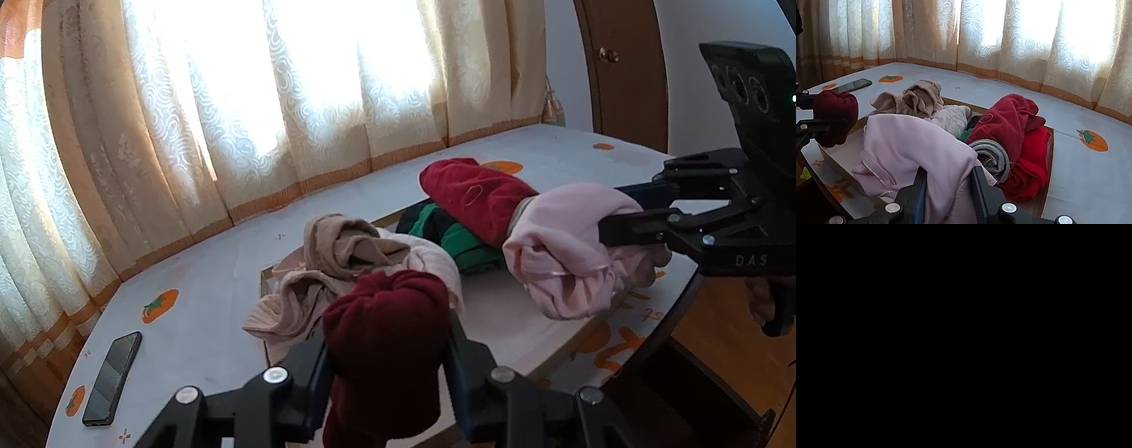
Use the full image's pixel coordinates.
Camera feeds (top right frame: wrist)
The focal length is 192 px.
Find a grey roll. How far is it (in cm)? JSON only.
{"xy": [989, 154], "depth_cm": 17.8}
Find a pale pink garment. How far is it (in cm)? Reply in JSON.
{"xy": [912, 154], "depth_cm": 11.2}
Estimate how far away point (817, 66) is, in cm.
131.8
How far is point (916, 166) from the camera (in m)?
0.113
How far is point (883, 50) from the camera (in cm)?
93.0
